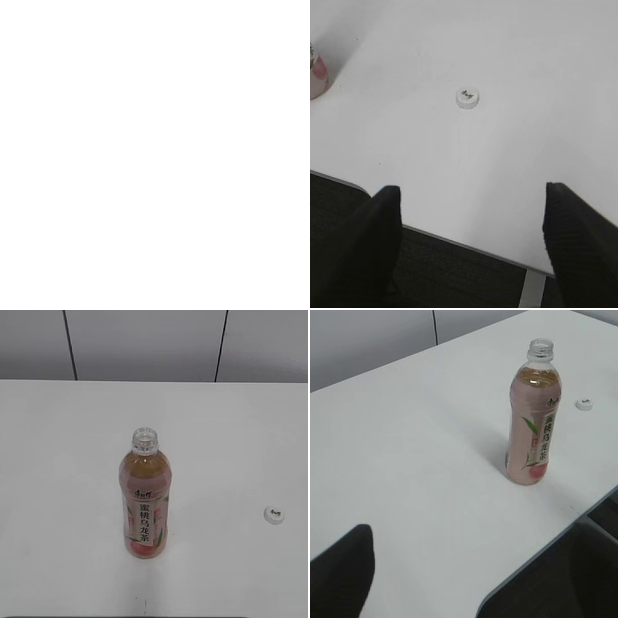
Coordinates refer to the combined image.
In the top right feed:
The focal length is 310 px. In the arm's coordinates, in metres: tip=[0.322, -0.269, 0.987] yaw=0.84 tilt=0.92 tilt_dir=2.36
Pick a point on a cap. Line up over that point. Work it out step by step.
Cap: pixel (467, 97)
Going straight down, the gripper lands at: (455, 273)
Error right in the picture ~ 0.011 m
Error up in the picture ~ 0.210 m
Picture right, in the arm's axes = (cos(yaw), sin(yaw)) = (cos(0.84), sin(0.84)) = (0.667, 0.745)
Picture up, in the arm's axes = (-sin(yaw), cos(yaw)) = (-0.745, 0.667)
Move = error right * picture right + error up * picture up = 0.011 * (0.667, 0.745) + 0.210 * (-0.745, 0.667) = (-0.149, 0.148) m
New position = tip + move = (0.322, -0.269) + (-0.149, 0.148) = (0.173, -0.121) m
Distance to move = sqrt((-0.149)**2 + 0.148**2) = 0.210 m
Already lined up (within 0.02 m)? 0.210 >= 0.02, so no
